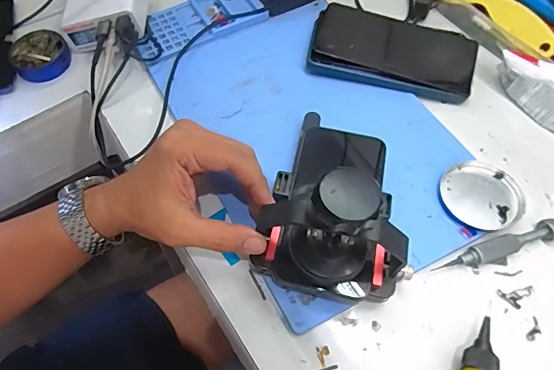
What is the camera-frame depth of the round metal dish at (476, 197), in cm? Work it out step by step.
Edges: (438, 197), (523, 197)
Physical span across the view ≈ 7.3 cm
Span in pixels = 523 - 438 = 85 px
Focal length ≈ 420 px
Depth = focal length × physical span / span in pixels = 420 × 7.3 / 85 = 36.1 cm
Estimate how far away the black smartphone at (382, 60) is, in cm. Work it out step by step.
Edges: (311, 35), (474, 72)
Physical span across the view ≈ 17.0 cm
Span in pixels = √((474 - 311)² + (72 - 35)²) = 167 px
Depth = focal length × physical span / span in pixels = 420 × 17.0 / 167 = 42.8 cm
